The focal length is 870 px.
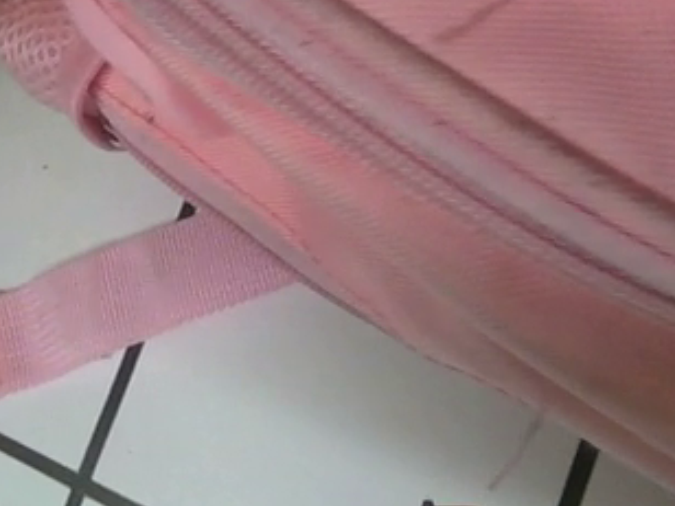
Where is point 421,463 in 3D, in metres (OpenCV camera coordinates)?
(0.017, 0.043, 0.181)

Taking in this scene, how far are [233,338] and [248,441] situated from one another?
23 millimetres

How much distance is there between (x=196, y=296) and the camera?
0.200 m

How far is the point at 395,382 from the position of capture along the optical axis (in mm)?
185

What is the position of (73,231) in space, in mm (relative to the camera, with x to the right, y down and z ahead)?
(-66, -5, 211)

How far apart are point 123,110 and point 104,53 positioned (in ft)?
0.050

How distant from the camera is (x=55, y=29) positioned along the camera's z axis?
0.173m

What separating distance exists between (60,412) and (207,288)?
0.047 meters

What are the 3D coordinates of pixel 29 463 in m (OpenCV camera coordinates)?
(-0.074, 0.051, 0.202)

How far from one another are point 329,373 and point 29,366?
0.076 metres

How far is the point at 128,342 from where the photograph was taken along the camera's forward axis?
0.661ft

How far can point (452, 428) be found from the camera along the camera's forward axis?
7.11 inches

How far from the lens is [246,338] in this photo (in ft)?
0.639

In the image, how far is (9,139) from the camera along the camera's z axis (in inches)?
8.71

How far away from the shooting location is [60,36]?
0.567ft

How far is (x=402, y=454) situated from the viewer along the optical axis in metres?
0.182
